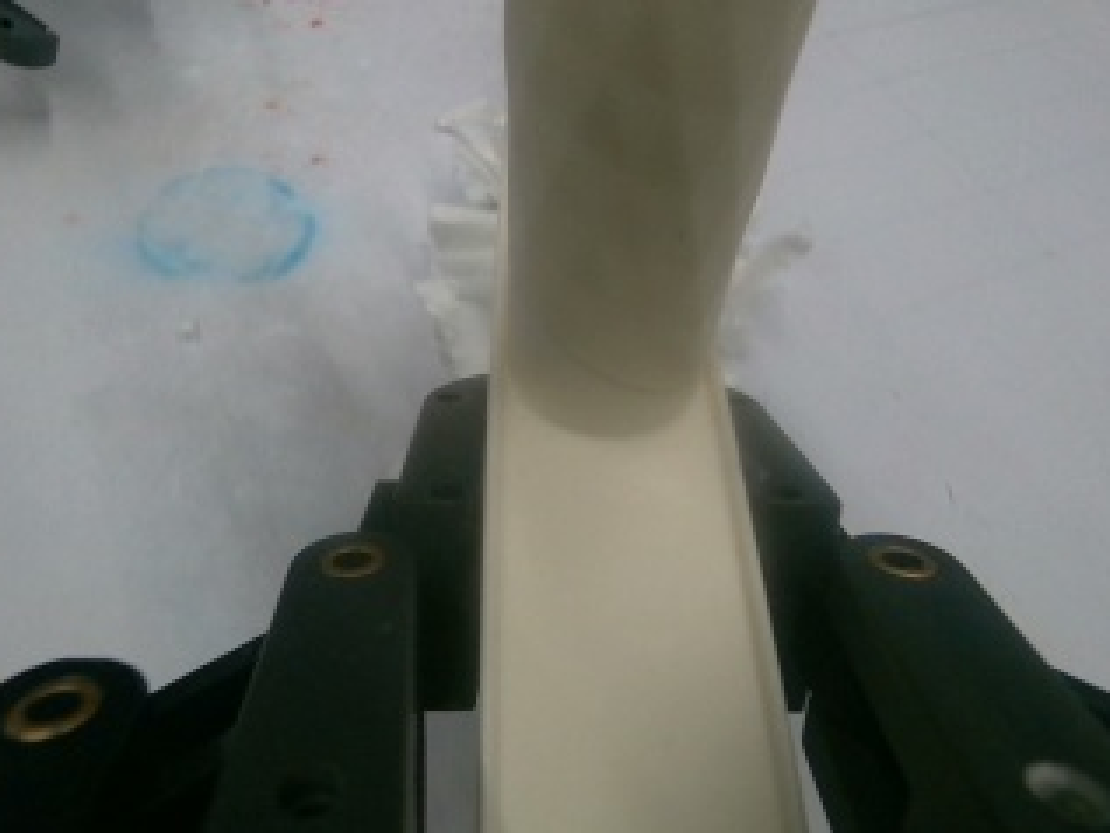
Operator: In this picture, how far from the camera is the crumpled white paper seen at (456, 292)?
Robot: Around 20.9 centimetres
